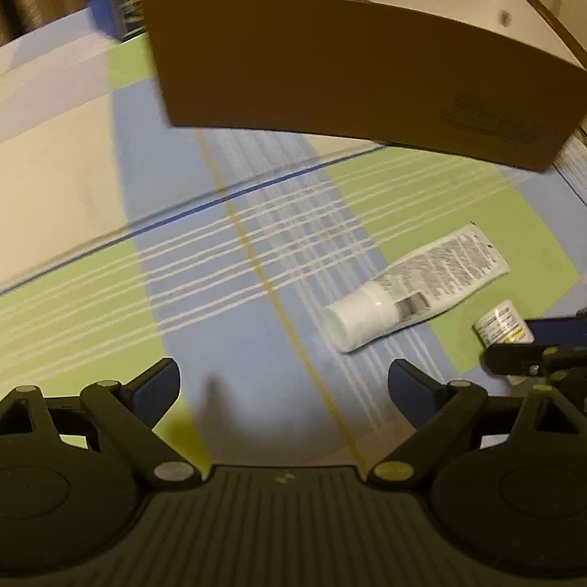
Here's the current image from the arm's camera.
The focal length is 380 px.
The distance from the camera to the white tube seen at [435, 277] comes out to 21.5 cm.
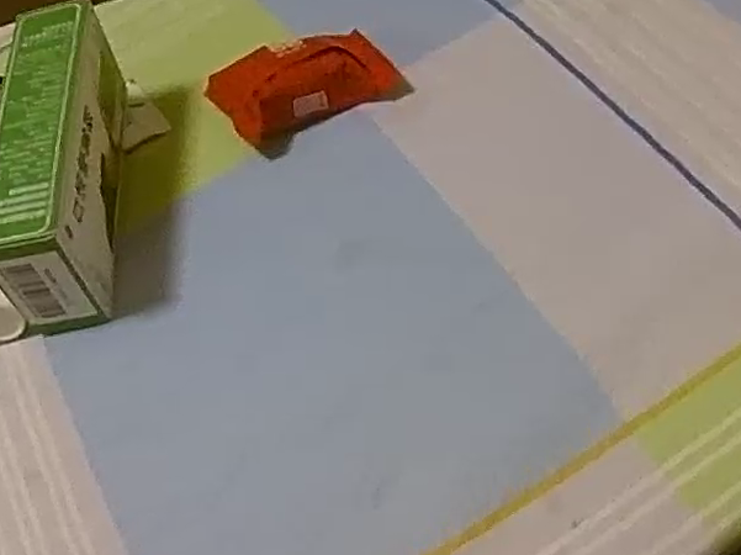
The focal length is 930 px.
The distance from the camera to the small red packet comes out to 33.0 cm.
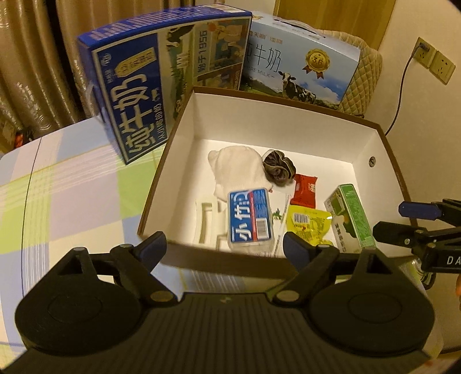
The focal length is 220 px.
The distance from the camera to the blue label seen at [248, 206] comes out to 27.1 cm.
